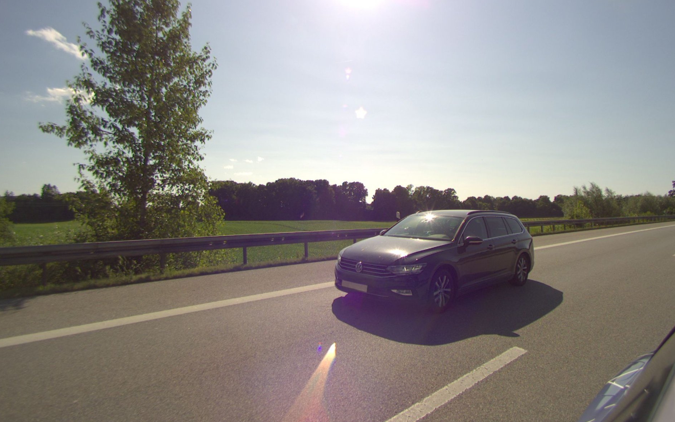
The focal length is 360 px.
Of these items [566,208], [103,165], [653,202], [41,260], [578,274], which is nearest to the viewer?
[41,260]

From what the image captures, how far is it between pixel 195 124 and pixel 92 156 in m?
3.54

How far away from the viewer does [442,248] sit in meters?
5.39

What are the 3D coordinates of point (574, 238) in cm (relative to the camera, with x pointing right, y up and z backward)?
(1139, -127, -1732)

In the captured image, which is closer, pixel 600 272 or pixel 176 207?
pixel 600 272

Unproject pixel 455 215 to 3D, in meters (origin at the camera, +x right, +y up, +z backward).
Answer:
(2.15, -0.08, -6.50)

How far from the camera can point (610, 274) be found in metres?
8.17

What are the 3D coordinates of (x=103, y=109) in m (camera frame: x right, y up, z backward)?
(-6.33, 2.64, -9.55)

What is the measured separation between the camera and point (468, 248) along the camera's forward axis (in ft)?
18.2

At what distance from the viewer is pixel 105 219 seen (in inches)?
409

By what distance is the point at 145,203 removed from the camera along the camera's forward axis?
433 inches

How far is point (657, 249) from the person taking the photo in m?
13.3

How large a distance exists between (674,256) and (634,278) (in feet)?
18.5

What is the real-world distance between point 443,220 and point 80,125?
927cm

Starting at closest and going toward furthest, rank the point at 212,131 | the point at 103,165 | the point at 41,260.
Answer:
1. the point at 41,260
2. the point at 103,165
3. the point at 212,131

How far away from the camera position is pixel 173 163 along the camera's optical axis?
39.0 feet

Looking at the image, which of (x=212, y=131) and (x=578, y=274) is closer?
(x=578, y=274)

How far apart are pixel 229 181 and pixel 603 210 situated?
52.2 m

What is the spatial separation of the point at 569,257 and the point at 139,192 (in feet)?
43.4

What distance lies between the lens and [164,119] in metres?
9.98

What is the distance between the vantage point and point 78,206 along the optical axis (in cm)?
999

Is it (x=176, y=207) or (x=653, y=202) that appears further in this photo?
(x=653, y=202)

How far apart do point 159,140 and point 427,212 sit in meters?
8.96
